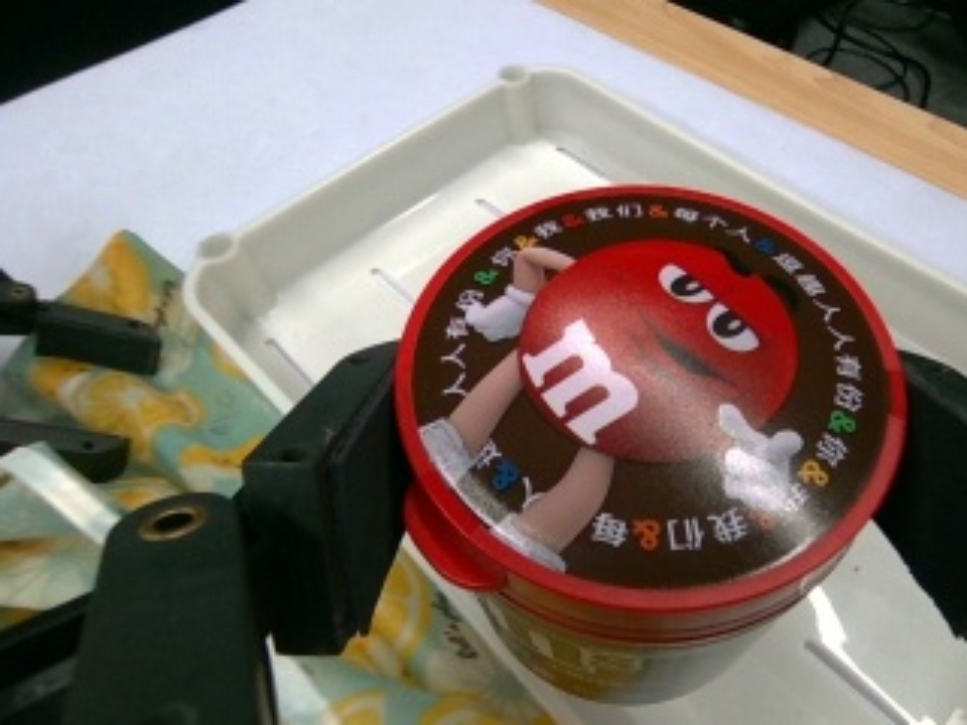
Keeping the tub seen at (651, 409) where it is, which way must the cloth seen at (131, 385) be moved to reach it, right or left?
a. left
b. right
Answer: b. right
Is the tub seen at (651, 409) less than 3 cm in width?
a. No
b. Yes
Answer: a. No
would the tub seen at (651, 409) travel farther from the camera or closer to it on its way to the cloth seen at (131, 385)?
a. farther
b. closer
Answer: a. farther
